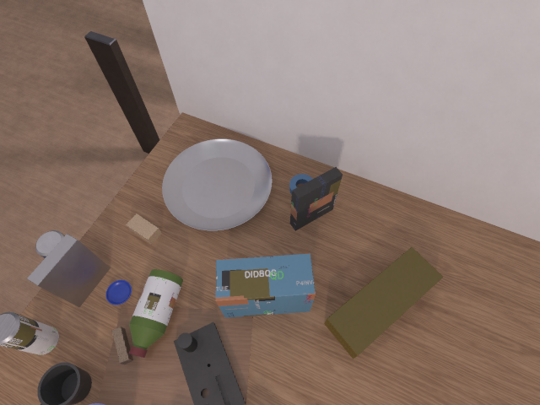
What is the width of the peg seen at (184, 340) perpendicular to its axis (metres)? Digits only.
0.027
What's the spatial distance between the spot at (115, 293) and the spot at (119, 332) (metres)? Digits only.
0.095
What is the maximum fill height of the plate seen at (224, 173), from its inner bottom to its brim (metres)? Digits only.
0.022
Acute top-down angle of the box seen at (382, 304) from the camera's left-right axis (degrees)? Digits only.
38
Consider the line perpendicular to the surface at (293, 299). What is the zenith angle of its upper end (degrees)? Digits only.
89
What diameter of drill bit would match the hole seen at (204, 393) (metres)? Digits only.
0.015
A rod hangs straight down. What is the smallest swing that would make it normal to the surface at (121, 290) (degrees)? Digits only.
0
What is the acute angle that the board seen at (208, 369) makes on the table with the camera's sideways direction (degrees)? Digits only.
65
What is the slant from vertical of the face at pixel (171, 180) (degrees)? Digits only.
63
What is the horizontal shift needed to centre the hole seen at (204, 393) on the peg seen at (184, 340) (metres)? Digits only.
0.089
